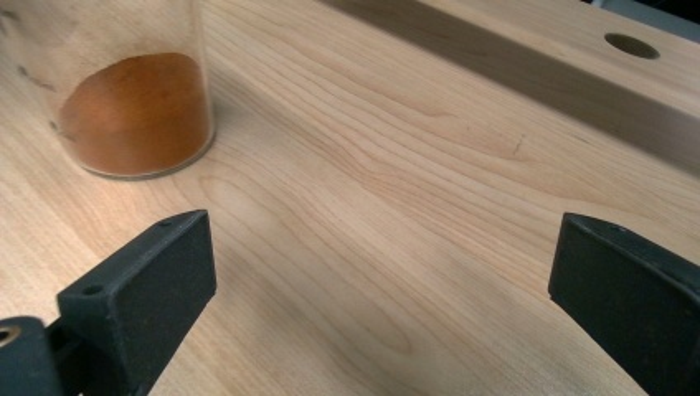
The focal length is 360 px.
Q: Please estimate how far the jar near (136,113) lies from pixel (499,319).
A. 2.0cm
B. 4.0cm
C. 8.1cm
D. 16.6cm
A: D. 16.6cm
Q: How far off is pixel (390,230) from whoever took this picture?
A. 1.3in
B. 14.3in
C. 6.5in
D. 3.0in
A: C. 6.5in
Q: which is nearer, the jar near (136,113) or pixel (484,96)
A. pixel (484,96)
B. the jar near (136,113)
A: B. the jar near (136,113)
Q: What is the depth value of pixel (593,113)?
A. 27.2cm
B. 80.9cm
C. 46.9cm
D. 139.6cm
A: A. 27.2cm
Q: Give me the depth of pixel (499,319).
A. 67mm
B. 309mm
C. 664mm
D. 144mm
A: D. 144mm
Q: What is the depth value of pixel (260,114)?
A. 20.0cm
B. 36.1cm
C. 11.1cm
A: A. 20.0cm
